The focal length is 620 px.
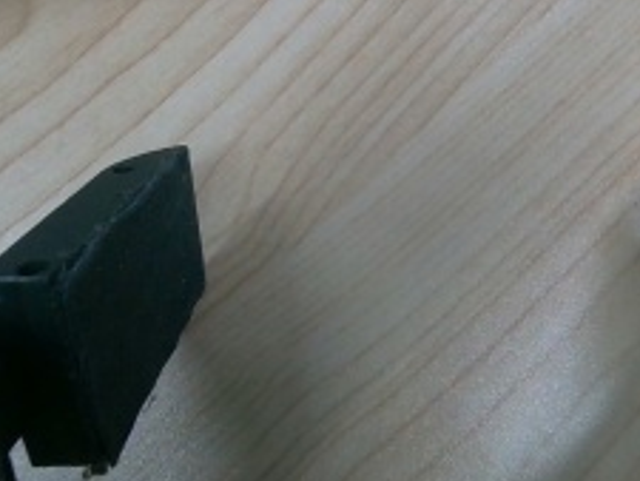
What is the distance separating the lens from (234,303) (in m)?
0.103

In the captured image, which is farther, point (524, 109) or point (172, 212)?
point (524, 109)

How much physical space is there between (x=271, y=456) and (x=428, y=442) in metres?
0.023

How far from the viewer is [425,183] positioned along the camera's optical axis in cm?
10.7

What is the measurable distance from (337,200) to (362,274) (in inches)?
0.56

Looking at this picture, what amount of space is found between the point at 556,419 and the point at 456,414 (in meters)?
0.015

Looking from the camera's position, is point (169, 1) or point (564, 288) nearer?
point (564, 288)

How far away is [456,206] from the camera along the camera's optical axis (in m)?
0.105

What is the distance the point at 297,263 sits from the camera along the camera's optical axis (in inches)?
4.11

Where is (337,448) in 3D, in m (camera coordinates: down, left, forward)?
(0.031, -0.003, 0.093)

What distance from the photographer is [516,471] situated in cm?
8.9

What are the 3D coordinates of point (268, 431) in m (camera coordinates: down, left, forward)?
(0.028, 0.007, 0.096)

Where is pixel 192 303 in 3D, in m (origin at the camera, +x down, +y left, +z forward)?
(0.010, 0.020, 0.100)

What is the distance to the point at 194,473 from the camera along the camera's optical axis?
0.311ft

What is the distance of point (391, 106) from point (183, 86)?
0.039 m

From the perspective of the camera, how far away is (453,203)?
105 mm

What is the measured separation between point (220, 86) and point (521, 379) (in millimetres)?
75

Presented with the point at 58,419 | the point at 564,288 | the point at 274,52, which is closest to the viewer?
the point at 58,419

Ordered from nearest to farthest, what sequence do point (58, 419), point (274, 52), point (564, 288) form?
1. point (58, 419)
2. point (564, 288)
3. point (274, 52)

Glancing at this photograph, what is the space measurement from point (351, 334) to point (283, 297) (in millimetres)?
13

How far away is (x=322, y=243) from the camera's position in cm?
10.5

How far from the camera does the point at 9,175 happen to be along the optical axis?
0.116 m
